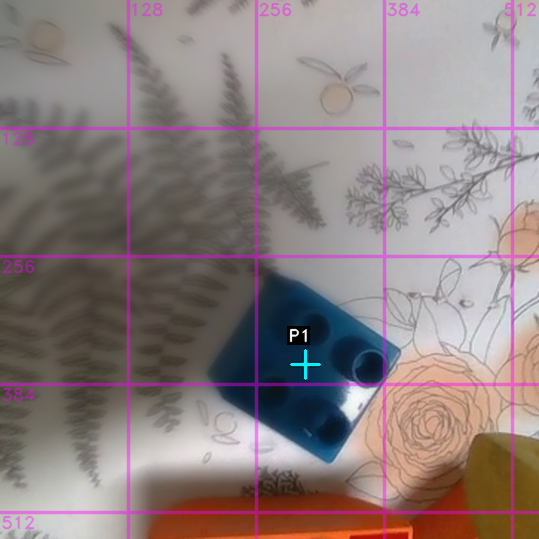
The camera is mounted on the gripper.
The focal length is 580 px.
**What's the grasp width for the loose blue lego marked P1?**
~34 mm

